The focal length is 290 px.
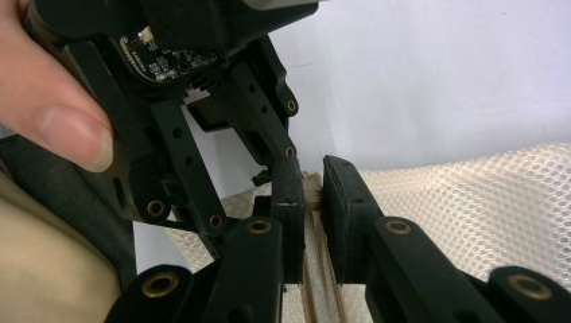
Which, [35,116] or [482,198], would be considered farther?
[482,198]

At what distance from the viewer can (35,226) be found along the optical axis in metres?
0.219

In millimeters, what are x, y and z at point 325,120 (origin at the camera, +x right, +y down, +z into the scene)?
(25, -25, 182)

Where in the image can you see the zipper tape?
(317, 283)

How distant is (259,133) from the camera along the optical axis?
13.9cm

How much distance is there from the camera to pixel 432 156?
0.580 ft

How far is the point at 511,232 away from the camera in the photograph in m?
0.150

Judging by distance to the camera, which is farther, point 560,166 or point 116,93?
point 560,166

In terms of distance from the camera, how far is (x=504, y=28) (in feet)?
0.641

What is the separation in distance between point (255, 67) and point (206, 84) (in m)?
0.043

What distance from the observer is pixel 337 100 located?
0.185m

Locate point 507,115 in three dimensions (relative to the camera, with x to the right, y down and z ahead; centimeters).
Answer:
(13.9, -2.9, 18.2)

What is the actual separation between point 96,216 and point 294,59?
0.710 ft

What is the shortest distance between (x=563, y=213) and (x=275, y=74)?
0.157 metres

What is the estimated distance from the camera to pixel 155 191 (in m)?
0.082

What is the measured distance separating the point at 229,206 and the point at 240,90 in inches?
2.39

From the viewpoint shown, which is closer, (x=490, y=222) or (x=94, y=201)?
(x=490, y=222)

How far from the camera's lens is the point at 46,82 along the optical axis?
63 millimetres
